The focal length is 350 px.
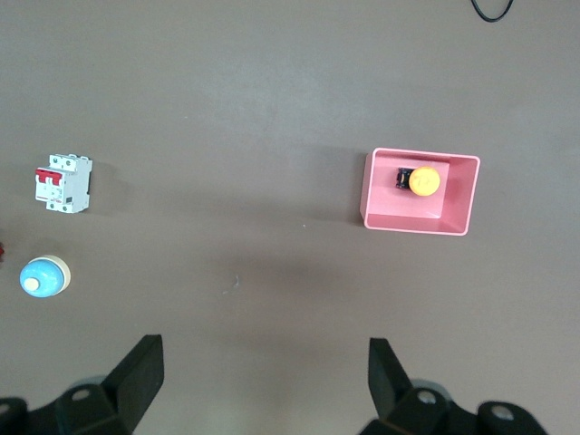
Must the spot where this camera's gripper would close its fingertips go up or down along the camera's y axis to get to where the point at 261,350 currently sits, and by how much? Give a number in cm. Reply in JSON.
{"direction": "down", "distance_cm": 16.1}

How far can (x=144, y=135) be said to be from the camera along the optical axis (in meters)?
0.51

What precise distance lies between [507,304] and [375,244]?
25.2 cm

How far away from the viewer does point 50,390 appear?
59.5cm

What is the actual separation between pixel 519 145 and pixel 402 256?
0.799ft

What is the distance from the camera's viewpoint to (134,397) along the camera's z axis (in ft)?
0.40

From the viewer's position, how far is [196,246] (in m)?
0.55

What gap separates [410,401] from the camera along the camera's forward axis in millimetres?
103

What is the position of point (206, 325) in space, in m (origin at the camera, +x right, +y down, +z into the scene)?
(-0.142, 0.176, 0.577)

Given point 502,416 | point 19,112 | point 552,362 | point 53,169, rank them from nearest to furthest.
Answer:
point 502,416 < point 53,169 < point 19,112 < point 552,362

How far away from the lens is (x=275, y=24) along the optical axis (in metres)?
0.49

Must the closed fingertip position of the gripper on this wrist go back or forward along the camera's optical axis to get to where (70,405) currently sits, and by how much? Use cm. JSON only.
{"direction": "back", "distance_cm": 6.3}

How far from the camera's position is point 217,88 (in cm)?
50.2

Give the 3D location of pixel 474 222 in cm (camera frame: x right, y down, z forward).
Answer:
(28.8, 0.6, 55.1)

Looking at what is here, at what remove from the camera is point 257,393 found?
0.61 metres

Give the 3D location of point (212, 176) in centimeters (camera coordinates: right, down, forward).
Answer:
(-12.0, -6.4, 52.7)

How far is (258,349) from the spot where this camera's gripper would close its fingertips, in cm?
45.6

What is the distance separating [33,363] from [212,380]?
301mm

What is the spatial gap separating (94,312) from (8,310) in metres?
0.14

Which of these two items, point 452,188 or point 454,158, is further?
point 452,188

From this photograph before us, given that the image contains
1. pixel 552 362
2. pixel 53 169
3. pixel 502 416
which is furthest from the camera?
pixel 552 362

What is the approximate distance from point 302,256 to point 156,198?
9.48 inches

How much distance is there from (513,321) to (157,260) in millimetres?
597

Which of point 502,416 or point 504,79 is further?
point 504,79

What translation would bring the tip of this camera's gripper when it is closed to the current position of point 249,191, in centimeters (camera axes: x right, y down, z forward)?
(-5.4, -10.1, 37.0)

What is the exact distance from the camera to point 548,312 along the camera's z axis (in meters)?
0.58

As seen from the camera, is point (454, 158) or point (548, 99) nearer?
point (454, 158)
